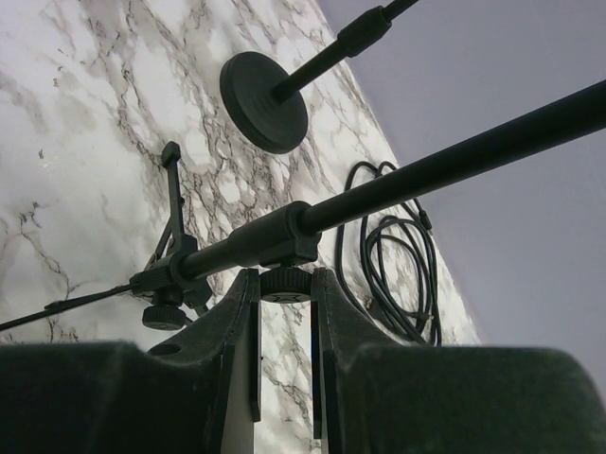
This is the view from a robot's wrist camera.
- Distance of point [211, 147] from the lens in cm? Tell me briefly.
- The camera is separated from point [211, 147] by 32.5 centimeters.
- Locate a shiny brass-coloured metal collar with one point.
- I can't spot any shiny brass-coloured metal collar.
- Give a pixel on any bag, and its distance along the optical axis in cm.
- I can't spot any bag.
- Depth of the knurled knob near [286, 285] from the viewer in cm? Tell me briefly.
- The knurled knob near [286, 285] appears at a camera distance of 13.1 centimeters.
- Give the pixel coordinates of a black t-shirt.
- I can't find the black t-shirt in this picture.
